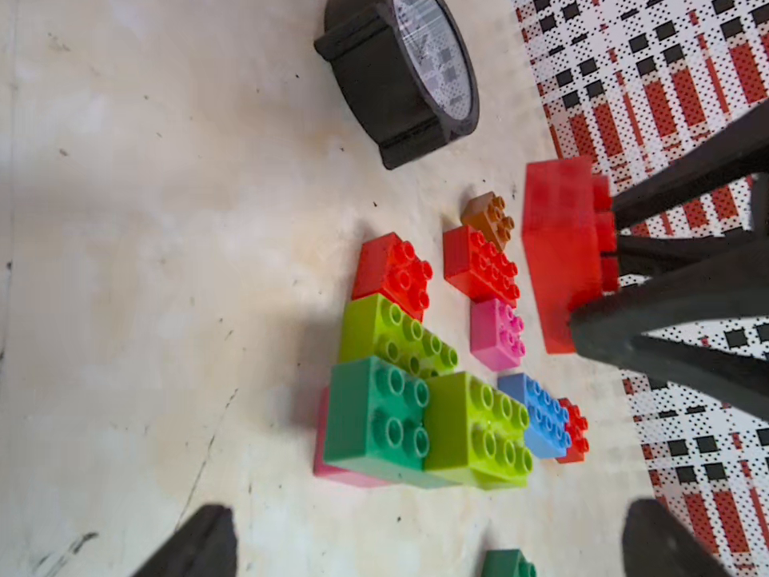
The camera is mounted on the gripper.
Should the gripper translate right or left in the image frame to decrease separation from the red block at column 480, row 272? right
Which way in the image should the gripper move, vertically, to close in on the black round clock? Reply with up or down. up
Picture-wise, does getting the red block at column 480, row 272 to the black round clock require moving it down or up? up
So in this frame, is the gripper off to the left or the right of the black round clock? right
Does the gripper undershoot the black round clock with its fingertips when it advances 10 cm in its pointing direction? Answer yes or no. Yes
